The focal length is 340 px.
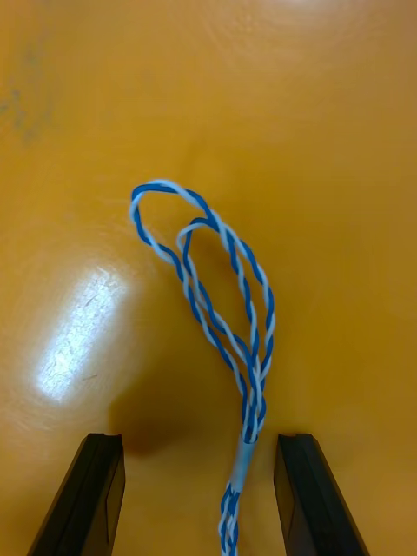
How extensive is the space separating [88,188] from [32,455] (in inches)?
3.69

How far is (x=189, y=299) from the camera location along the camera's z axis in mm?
91

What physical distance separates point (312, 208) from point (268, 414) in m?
0.059

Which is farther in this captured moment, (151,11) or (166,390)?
(166,390)

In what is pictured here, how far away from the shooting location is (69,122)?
0.268 ft

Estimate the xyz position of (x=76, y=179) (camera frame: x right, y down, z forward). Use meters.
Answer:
(-0.031, -0.025, 0.086)

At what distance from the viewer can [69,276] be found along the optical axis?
94mm

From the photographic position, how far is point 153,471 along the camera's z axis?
0.365ft

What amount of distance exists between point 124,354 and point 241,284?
0.040m

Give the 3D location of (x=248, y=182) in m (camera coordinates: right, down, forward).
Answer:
(0.011, -0.022, 0.081)

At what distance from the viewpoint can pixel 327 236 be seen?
0.082m

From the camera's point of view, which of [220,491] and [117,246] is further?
[220,491]

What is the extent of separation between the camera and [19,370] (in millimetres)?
106

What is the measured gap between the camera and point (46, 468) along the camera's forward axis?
0.117 m

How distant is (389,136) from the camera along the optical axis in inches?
2.93

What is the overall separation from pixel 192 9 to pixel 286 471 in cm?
10.9

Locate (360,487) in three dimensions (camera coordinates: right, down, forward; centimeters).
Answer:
(4.9, 6.4, 10.3)

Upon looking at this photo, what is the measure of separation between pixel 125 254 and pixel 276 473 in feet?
0.253

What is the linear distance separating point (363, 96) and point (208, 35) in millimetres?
36

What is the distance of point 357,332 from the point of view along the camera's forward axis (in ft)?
0.290

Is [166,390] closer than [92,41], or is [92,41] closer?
[92,41]
